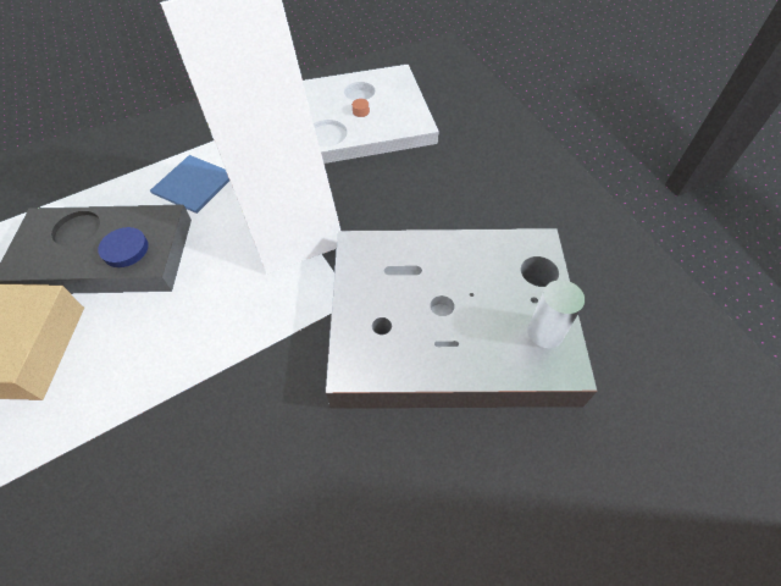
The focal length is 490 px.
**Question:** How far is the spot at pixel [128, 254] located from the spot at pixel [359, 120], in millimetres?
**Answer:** About 289 mm

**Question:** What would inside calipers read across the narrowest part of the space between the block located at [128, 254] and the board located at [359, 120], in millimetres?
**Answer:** About 134 mm

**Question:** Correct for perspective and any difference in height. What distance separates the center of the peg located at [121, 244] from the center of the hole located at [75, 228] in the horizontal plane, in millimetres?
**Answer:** About 63 mm

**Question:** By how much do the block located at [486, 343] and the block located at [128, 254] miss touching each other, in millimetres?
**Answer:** About 156 mm

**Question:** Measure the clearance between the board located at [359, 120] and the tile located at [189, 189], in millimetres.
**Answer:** About 75 mm

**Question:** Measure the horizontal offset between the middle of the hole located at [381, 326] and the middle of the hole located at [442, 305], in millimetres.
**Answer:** About 54 mm

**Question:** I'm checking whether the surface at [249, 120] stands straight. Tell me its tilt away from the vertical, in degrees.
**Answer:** About 20°

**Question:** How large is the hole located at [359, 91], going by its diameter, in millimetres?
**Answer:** About 39 mm

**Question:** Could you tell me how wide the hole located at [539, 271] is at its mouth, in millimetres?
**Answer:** About 33 mm

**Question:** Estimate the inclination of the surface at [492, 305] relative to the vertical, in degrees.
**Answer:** About 90°

